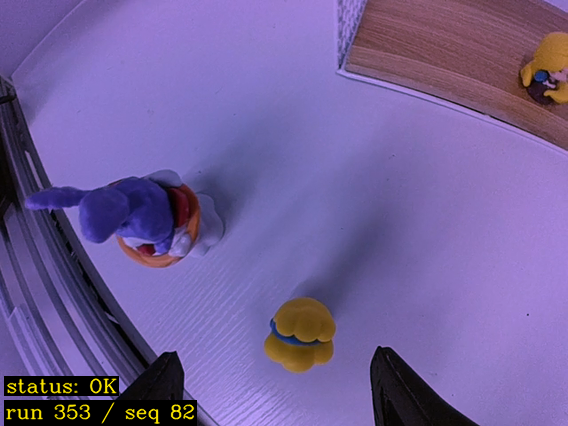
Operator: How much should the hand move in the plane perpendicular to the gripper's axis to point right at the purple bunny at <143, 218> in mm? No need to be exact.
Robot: left: 51 mm, up: 38 mm
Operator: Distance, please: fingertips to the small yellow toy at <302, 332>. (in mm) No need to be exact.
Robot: approx. 26 mm
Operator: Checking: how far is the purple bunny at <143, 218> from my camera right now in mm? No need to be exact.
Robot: approx. 110 mm
